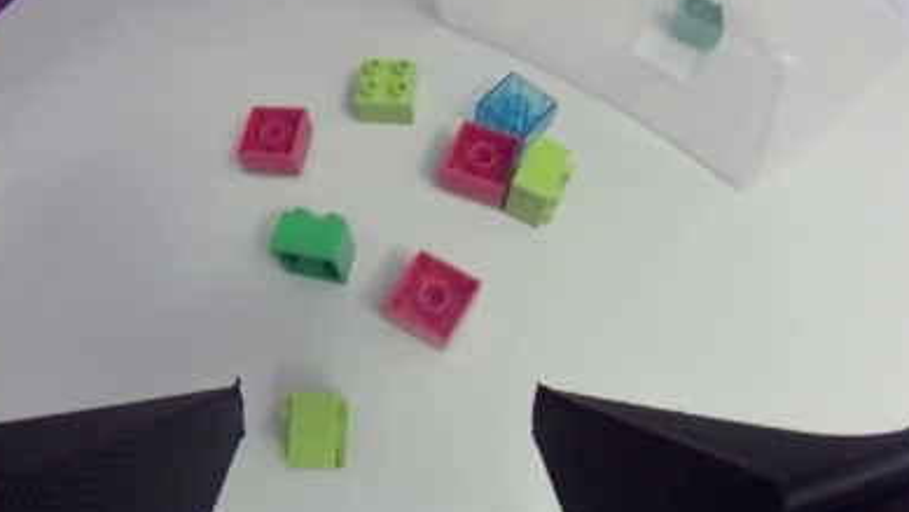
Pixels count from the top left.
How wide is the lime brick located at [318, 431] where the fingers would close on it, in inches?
roughly 1.0 inches
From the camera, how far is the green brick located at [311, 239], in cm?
The depth is 23.4 centimetres.
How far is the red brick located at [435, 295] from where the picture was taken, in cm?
Approximately 23.7 centimetres.
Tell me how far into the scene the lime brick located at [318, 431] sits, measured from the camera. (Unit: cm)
I'd say 20.3 centimetres.
